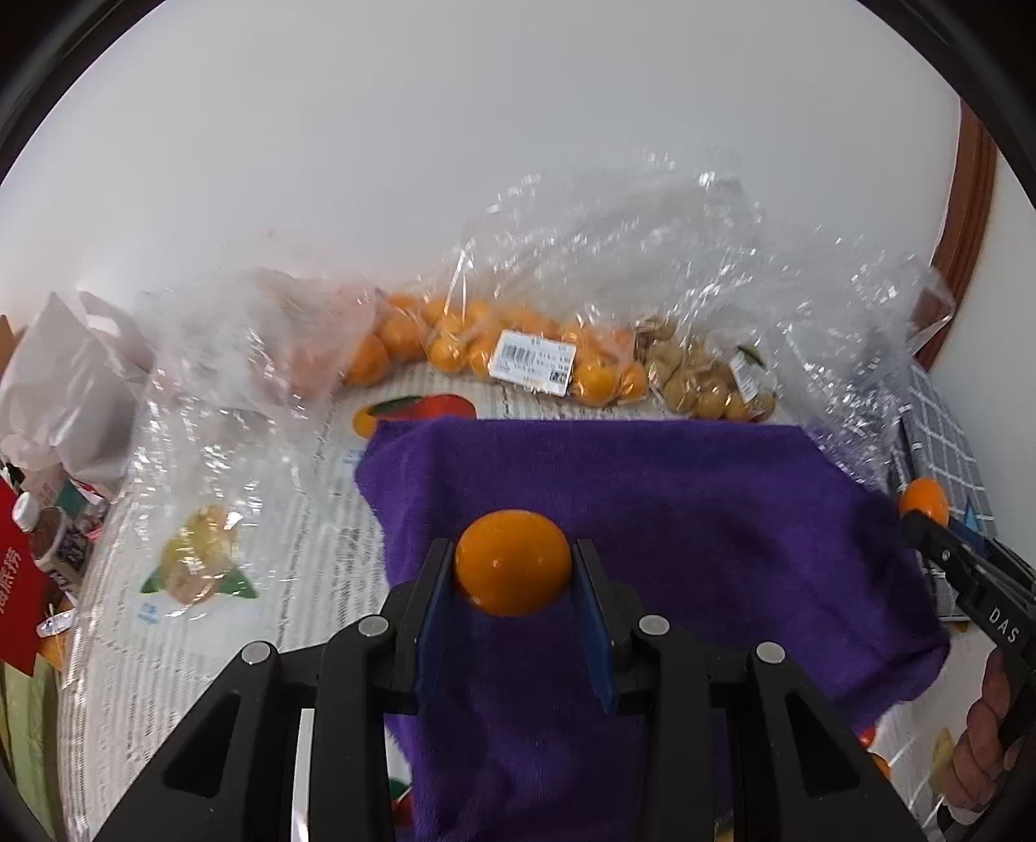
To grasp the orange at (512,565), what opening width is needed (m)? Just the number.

0.032

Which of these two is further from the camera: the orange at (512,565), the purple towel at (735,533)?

purple towel

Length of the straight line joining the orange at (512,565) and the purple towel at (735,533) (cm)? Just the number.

17.8

